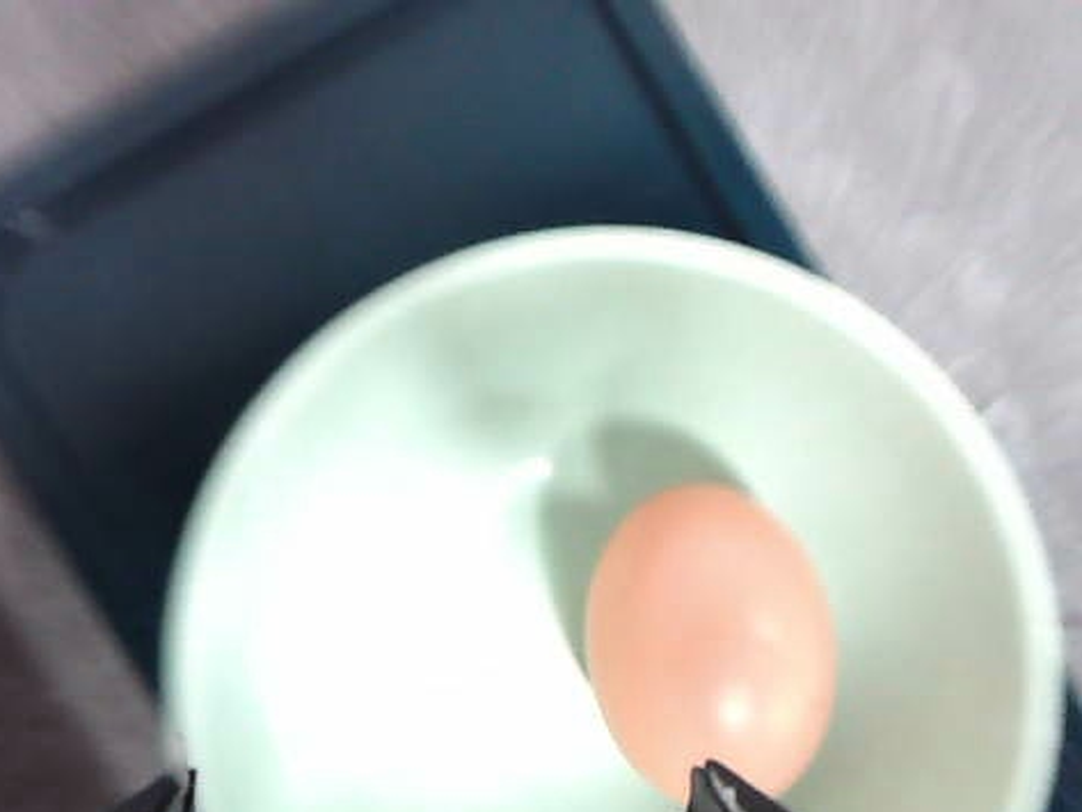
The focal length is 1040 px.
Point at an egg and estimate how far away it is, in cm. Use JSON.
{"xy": [707, 623], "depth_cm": 19.5}
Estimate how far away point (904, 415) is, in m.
0.169
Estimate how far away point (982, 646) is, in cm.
17.2
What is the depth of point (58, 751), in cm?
21.2
